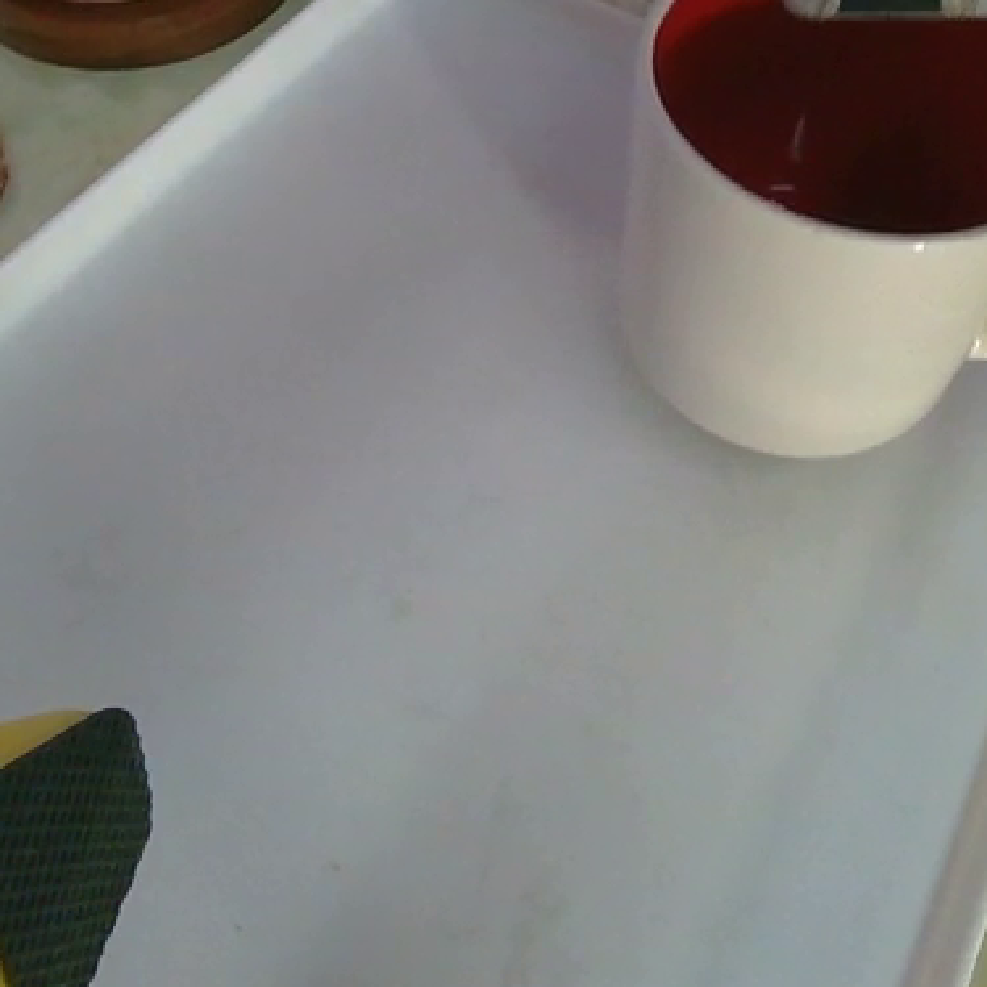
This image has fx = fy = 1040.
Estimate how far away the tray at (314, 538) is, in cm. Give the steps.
Real size ≈ 27.3 cm
Edge pixels: (13, 254), (970, 966)
Size in pixels = sqrt((970 - 13)^2 + (966 - 254)^2) = 1193 px
Distance = focal length * real size / size in pixels = 1040 * 27.3 / 1193 = 23.8 cm
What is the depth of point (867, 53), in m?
0.222
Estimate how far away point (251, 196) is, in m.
0.292
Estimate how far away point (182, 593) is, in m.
0.229
